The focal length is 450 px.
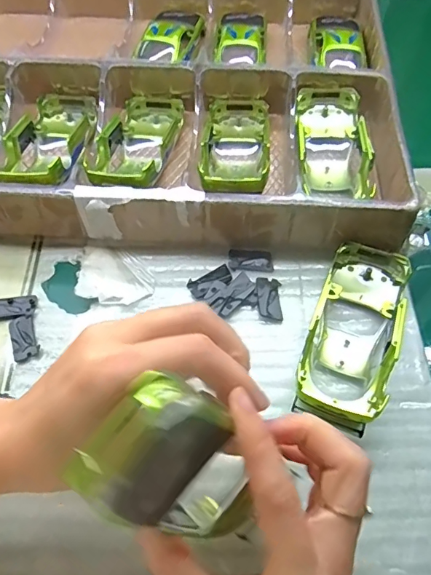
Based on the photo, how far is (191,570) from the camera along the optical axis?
0.176 metres

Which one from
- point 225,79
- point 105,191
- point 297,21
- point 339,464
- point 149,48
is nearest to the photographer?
point 339,464

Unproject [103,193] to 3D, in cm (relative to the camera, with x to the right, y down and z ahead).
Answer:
(-7.8, -6.5, 31.4)

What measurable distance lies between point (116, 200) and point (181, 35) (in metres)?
0.224

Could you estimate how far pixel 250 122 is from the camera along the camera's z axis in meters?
0.413

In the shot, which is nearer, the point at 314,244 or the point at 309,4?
the point at 314,244

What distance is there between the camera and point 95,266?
33.9 centimetres

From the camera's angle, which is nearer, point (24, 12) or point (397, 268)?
point (397, 268)

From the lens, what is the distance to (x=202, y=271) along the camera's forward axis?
341mm

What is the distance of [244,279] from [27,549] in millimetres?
211

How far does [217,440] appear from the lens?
0.557 ft

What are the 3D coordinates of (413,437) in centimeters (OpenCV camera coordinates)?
(12.2, 9.3, 28.0)

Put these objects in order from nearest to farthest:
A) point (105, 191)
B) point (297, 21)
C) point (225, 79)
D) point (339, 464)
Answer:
1. point (339, 464)
2. point (105, 191)
3. point (225, 79)
4. point (297, 21)

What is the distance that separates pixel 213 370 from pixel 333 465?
0.064 meters

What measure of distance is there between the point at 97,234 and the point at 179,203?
7.0cm

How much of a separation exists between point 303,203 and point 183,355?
0.581 ft

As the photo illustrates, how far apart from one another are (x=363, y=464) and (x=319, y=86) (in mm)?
323

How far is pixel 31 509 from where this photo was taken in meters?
0.258

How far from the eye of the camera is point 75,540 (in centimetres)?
25.0

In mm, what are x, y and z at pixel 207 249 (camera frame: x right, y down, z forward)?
(-6, -29, 350)

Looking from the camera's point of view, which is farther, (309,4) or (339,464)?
(309,4)

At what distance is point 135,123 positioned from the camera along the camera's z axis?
0.413 meters

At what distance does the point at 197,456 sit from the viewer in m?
0.165
